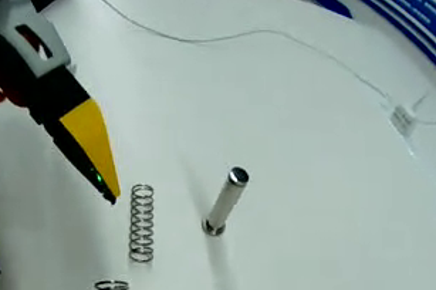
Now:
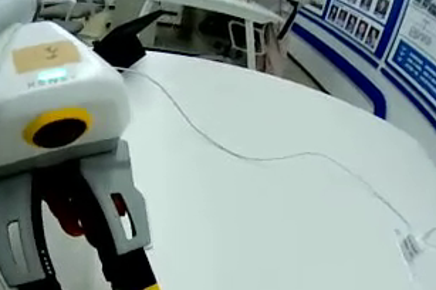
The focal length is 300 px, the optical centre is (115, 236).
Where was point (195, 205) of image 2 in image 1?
[143, 84]
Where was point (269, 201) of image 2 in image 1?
[229, 73]
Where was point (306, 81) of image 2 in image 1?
hidden
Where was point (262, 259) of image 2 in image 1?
[232, 125]
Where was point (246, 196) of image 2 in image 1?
[201, 71]
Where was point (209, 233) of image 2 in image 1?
[163, 106]
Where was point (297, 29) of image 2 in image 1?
out of view
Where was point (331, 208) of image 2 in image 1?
[303, 79]
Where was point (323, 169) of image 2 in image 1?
[286, 48]
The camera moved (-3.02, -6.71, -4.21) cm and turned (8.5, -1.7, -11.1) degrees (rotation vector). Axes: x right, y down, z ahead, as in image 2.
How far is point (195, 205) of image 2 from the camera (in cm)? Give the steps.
Same point in image 1: (143, 84)
Lens distortion: too large to triangulate
Depth ~ 33.4 cm
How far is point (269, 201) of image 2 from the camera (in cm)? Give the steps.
Same point in image 1: (229, 73)
Lens distortion: too large to triangulate
Depth ~ 34.8 cm
